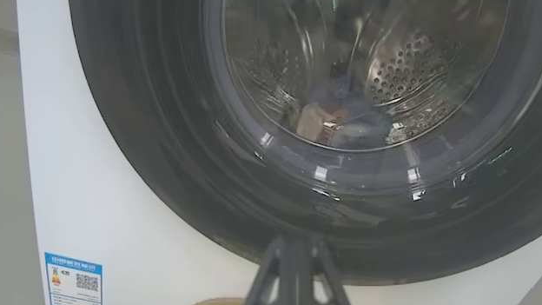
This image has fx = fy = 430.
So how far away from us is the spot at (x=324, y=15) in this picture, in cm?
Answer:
Maybe 38.3 cm.
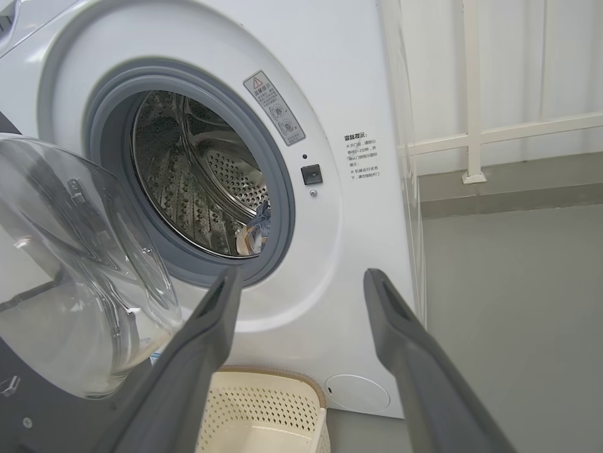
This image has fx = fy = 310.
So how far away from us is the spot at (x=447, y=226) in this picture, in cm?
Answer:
Maybe 100.8 cm.
